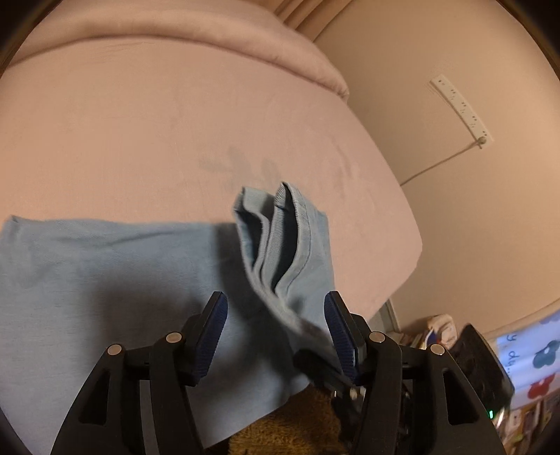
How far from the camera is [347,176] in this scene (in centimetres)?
37.4

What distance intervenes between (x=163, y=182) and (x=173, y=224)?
50mm

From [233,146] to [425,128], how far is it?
929 mm

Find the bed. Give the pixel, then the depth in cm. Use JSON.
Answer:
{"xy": [140, 123], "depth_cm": 18.1}

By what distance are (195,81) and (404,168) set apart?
2.995 ft

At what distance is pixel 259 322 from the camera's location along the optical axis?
173 mm

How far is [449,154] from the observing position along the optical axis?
0.655m

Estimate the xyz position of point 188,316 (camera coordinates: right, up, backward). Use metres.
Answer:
(-0.067, -0.057, -0.142)

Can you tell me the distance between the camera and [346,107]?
619 millimetres

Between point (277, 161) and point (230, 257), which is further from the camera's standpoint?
point (277, 161)

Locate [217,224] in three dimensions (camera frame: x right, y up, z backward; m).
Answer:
(-0.054, 0.013, -0.185)

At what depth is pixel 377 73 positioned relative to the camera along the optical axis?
768 mm

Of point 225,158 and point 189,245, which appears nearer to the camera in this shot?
point 189,245

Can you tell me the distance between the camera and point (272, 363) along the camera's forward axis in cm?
16.5

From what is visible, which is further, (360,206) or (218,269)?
(360,206)

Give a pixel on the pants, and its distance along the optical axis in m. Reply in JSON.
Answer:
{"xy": [105, 280], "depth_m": 0.112}

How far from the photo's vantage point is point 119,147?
0.158 metres

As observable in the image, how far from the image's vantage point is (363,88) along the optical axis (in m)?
0.856

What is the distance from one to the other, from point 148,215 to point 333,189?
262mm
